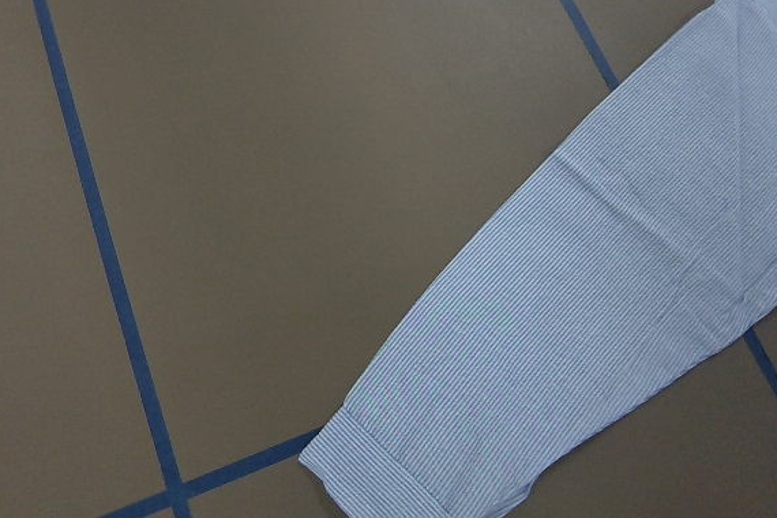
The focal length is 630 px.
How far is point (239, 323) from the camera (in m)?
0.427
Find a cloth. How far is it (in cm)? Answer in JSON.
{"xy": [626, 265], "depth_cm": 45.4}
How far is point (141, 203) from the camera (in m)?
0.449
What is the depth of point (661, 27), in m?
0.519
